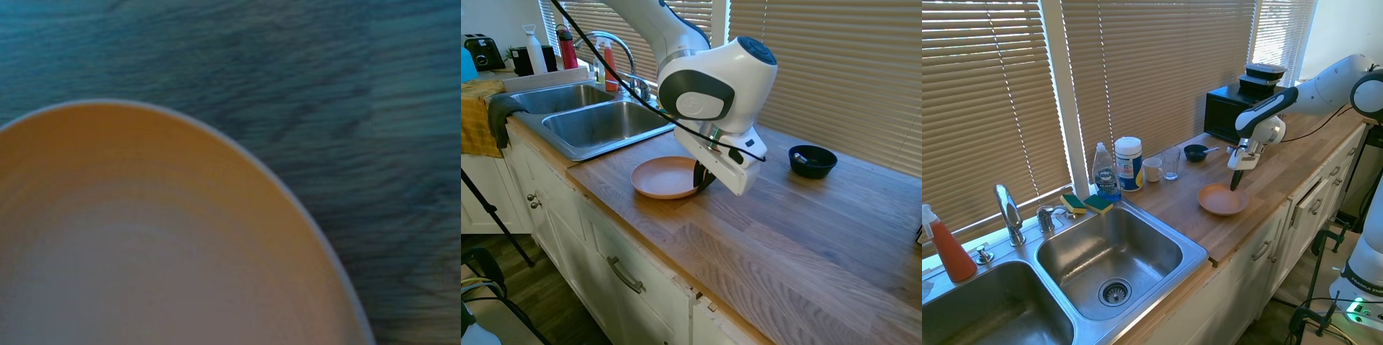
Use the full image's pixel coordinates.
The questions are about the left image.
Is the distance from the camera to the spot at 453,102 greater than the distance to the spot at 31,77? nope
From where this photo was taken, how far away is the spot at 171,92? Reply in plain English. Its depth is about 20.8 centimetres.
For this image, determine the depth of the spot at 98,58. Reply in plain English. The depth is 22.1 centimetres.
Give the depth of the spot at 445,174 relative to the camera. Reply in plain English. The spot at 445,174 sits about 16.9 centimetres away.
